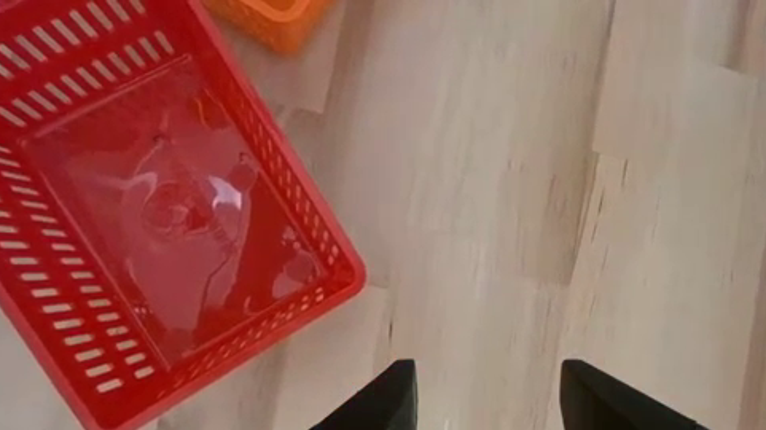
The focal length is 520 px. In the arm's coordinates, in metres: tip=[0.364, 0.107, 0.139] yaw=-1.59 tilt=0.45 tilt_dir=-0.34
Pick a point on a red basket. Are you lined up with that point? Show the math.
Red basket: pixel (134, 209)
Spot straight below the gripper: (428, 347)
Error right in the image ≈ -0.132 m
Error up in the image ≈ 0.061 m
Image right, in the arm's axes = (cos(yaw), sin(yaw)) = (cos(-1.59), sin(-1.59)) = (-0.019, -1.000)
Image up, in the arm's axes = (-sin(yaw), cos(yaw)) = (1.000, -0.019)
Move = error right × image right + error up × image up = -0.132 × (-0.019, -1.000) + 0.061 × (1.000, -0.019) = (0.064, 0.131) m
New position = tip + move = (0.364, 0.107) + (0.064, 0.131) = (0.428, 0.238) m
Length of the move = √(0.064² + 0.131²) = 0.146 m
Lined up (within 0.02 m)? 0.146 ≥ 0.02, so no
